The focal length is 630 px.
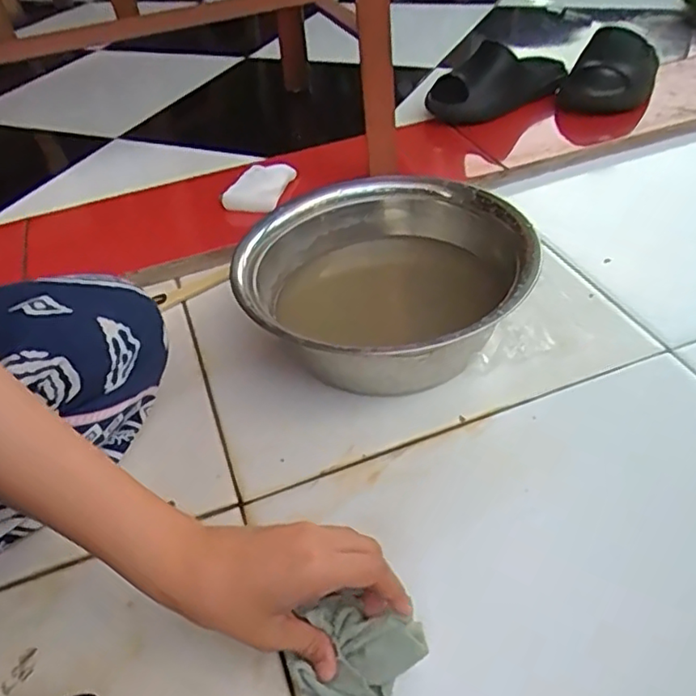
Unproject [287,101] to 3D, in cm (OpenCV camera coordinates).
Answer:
(-14.8, -60.5, 154.5)

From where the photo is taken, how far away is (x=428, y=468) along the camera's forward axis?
50.3cm

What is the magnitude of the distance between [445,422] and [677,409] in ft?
0.616

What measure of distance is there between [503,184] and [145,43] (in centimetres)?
100.8

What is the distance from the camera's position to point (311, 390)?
574 mm

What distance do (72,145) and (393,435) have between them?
1.265 metres

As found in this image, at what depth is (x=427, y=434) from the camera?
20.59 inches

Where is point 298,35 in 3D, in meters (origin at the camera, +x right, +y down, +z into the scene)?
(-0.078, -0.493, 0.992)

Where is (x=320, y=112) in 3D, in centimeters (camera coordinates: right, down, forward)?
(-5.6, -49.1, 131.0)

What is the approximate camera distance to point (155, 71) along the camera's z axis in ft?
4.579

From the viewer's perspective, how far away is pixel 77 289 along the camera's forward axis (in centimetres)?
48.0

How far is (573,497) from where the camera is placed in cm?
47.7

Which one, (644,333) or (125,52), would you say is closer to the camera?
(644,333)

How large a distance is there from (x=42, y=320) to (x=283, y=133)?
1265mm

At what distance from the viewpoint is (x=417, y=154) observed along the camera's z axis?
102.7 centimetres

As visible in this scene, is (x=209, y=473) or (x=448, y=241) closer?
(x=209, y=473)

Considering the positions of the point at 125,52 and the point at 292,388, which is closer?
the point at 292,388

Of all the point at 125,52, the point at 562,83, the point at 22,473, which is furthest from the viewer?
the point at 125,52

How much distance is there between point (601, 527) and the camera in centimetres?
45.5

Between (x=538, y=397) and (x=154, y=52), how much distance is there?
1.240m

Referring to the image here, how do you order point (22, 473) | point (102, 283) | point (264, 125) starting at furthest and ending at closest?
point (264, 125)
point (102, 283)
point (22, 473)

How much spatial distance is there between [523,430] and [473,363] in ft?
0.280

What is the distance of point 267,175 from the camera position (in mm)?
835
